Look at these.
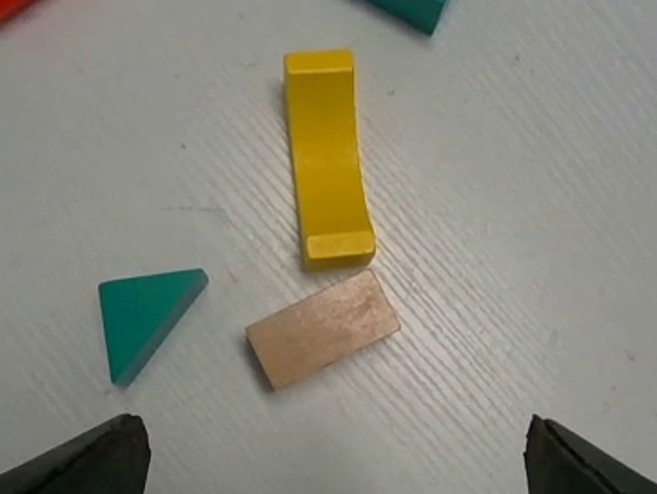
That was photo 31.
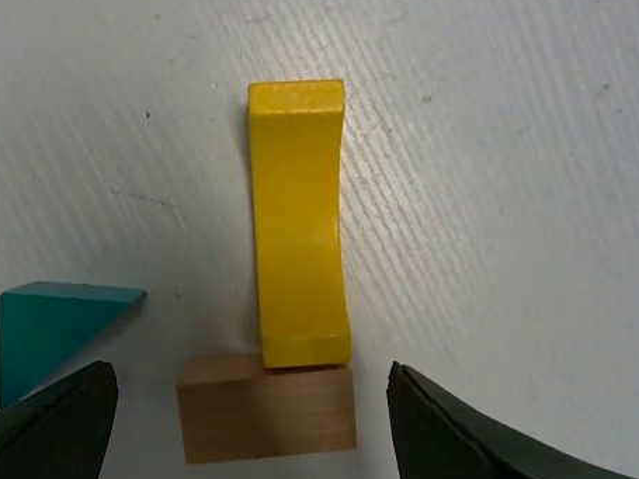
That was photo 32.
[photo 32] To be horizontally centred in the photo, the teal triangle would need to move right.
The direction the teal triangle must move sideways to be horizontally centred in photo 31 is right.
